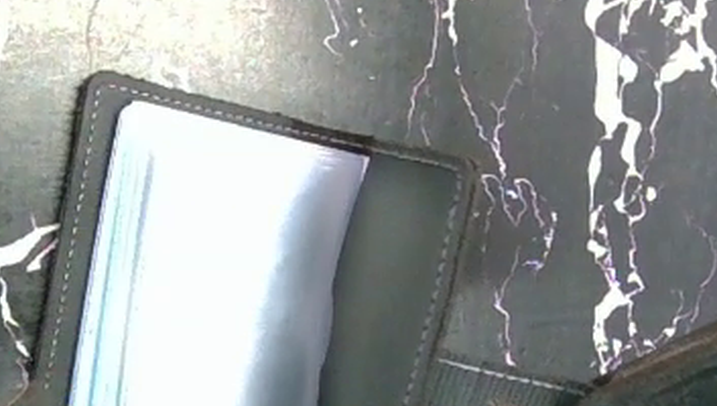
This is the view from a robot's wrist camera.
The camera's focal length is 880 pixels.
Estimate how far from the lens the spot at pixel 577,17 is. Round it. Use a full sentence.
In this image, the depth of the spot at pixel 577,17 is roughly 29 centimetres.
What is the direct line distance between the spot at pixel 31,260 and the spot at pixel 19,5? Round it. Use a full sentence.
The spot at pixel 19,5 lies at a distance from the spot at pixel 31,260 of about 6 centimetres.
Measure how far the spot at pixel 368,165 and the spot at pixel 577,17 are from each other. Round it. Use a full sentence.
From the spot at pixel 368,165 to the spot at pixel 577,17 it is 9 centimetres.
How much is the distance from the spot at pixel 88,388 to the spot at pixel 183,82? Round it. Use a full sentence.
The spot at pixel 88,388 and the spot at pixel 183,82 are 9 centimetres apart.
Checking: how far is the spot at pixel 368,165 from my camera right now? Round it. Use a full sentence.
The image puts the spot at pixel 368,165 at a depth of 26 centimetres.
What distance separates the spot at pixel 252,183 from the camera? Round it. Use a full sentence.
The image puts the spot at pixel 252,183 at a depth of 24 centimetres.
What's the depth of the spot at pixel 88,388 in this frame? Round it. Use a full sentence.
The image puts the spot at pixel 88,388 at a depth of 23 centimetres.
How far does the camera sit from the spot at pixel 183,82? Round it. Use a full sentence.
The camera depth at the spot at pixel 183,82 is 24 centimetres.
